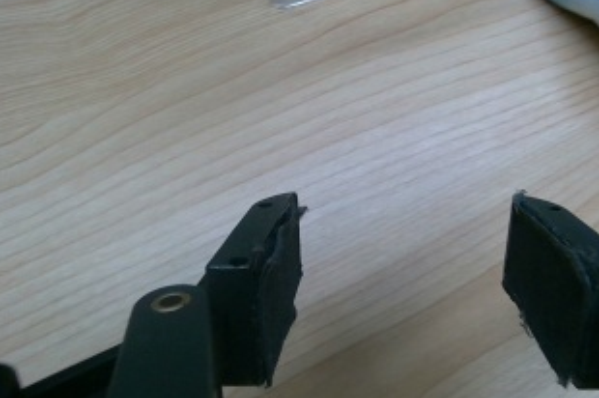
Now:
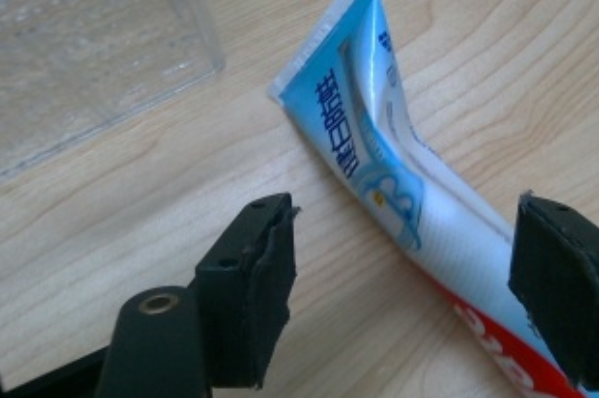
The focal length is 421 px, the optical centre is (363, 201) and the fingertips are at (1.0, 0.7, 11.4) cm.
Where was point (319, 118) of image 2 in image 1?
out of view
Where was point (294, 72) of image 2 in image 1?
out of view
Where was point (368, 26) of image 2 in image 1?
out of view
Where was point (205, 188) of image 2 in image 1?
[457, 29]
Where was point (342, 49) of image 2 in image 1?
out of view
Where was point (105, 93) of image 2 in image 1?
out of view
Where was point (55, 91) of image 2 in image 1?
out of view
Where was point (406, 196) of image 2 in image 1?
out of view
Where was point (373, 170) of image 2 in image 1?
out of view
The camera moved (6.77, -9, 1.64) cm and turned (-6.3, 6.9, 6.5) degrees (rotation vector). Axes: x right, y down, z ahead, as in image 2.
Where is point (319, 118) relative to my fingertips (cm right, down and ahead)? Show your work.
Same point in image 1: out of view, so can't triangulate
Depth ≈ 14.8 cm
Right of the camera = (x − centre x) × depth ÷ focal length = (319 − 363) × 14.8 ÷ 421 = -1.5 cm
Down from the camera = (y − centre y) × depth ÷ focal length = (118 − 201) × 14.8 ÷ 421 = -2.9 cm
Offset = (right, down, depth) − fingertips = (-1.5, -2.9, 14.8) − (1.0, 0.7, 11.4) = (-2.5, -3.6, 3.4) cm
Would the fingertips close on that exact spot? no
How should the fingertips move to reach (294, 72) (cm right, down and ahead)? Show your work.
Same point in image 1: out of view, so can't triangulate
Depth ≈ 16.3 cm
Right of the camera = (x − centre x) × depth ÷ focal length = (294 − 363) × 16.3 ÷ 421 = -2.7 cm
Down from the camera = (y − centre y) × depth ÷ focal length = (72 − 201) × 16.3 ÷ 421 = -5.0 cm
Offset = (right, down, depth) − fingertips = (-2.7, -5.0, 16.3) − (1.0, 0.7, 11.4) = (-3.7, -5.7, 4.9) cm
Would the fingertips close on that exact spot? no
